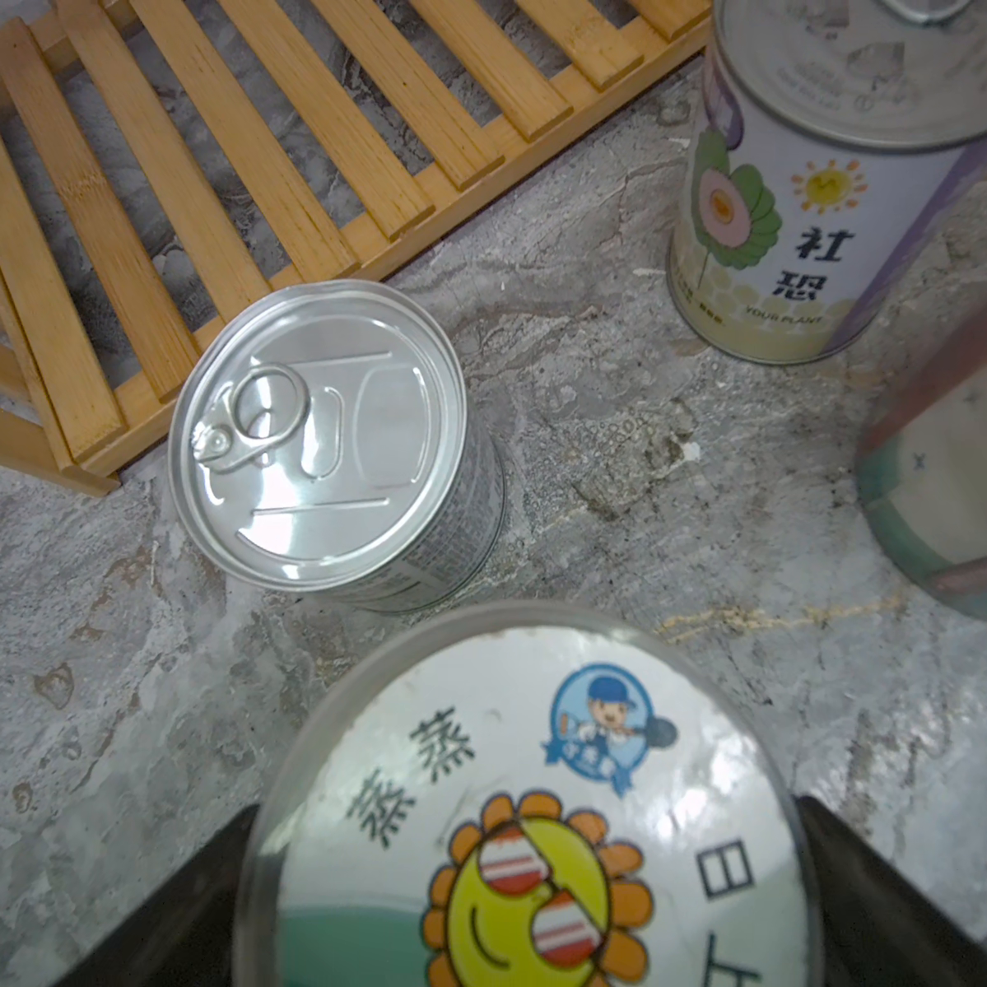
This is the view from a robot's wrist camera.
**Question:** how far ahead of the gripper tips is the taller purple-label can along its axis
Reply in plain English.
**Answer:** The taller purple-label can lies ahead of the gripper tips, along the gripper axis, by 7.0 centimeters.

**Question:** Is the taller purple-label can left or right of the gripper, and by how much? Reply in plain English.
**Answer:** The left/right gap between the gripper fingers and the taller purple-label can measures 6.7 centimeters to the right.

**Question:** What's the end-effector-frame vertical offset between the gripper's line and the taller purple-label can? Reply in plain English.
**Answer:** In the eye-in-hand camera, the up/down gap between the gripper's aim and the taller purple-label can is 10.6 centimeters up.

